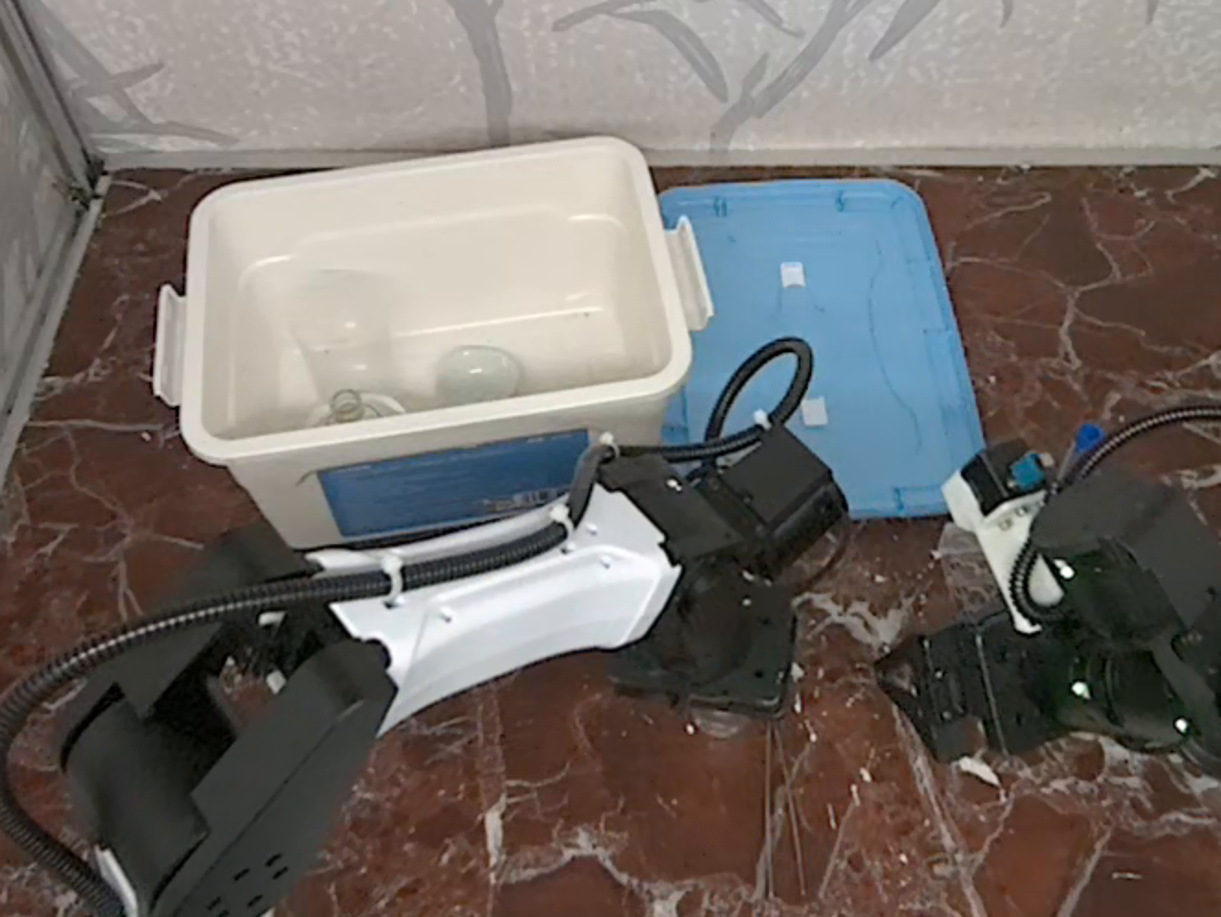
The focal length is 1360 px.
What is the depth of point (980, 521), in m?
0.706
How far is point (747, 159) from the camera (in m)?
1.267
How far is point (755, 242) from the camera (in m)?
1.178
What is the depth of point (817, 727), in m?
0.903
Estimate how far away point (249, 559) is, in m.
0.501
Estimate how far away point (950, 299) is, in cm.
112.4
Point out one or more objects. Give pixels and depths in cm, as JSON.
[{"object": "glass petri dish", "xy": [480, 373], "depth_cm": 106.9}, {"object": "clear plastic beaker", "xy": [336, 325], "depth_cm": 101.8}, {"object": "white plastic bin", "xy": [415, 342], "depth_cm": 112.7}]
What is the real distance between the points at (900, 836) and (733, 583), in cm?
30.0
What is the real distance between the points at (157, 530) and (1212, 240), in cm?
89.8
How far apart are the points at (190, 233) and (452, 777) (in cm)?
41.4
